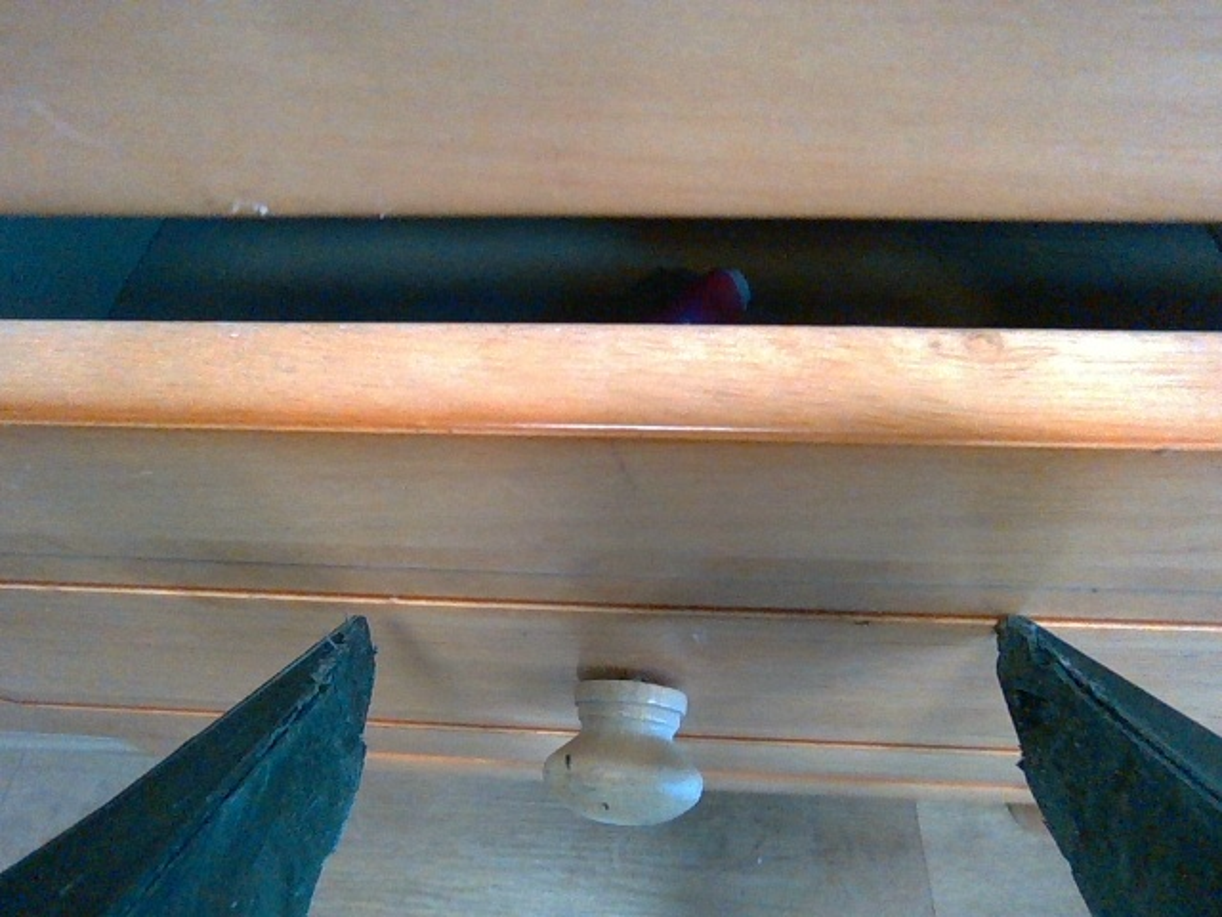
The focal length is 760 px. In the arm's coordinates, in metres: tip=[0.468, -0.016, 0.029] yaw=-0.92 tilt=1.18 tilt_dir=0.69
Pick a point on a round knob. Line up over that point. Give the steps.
Round knob: pixel (623, 753)
Spot straight below the gripper: (672, 637)
Error right in the image ≈ -0.008 m
Error up in the image ≈ -0.008 m
Image right, in the arm's axes = (cos(yaw), sin(yaw)) = (cos(-0.92), sin(-0.92)) = (0.606, -0.796)
Image up, in the arm's axes = (-sin(yaw), cos(yaw)) = (0.796, 0.606)
Move = error right × image right + error up × image up = -0.008 × (0.606, -0.796) + (-0.008) × (0.796, 0.606) = (-0.011, 0.002) m
Goal = tip + move = (0.468, -0.016) + (-0.011, 0.002) = (0.457, -0.014) m
Length of the move = √((-0.011)² + 0.002²) = 0.011 m
Already lined up (within 0.02 m)? 0.011 < 0.02, so yes
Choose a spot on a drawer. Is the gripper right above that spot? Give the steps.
Drawer: pixel (611, 381)
Spot straight below the gripper: (672, 637)
Error right in the image ≈ -0.004 m
Error up in the image ≈ 0.004 m
Image right, in the arm's axes = (cos(yaw), sin(yaw)) = (cos(-0.92), sin(-0.92)) = (0.606, -0.796)
Image up, in the arm's axes = (-sin(yaw), cos(yaw)) = (0.796, 0.606)
Move = error right × image right + error up × image up = -0.004 × (0.606, -0.796) + 0.004 × (0.796, 0.606) = (0.001, 0.006) m
Goal = tip + move = (0.468, -0.016) + (0.001, 0.006) = (0.469, -0.010) m
Length of the move = √(0.001² + 0.006²) = 0.006 m
Lined up (within 0.02 m)? 0.006 < 0.02, so yes
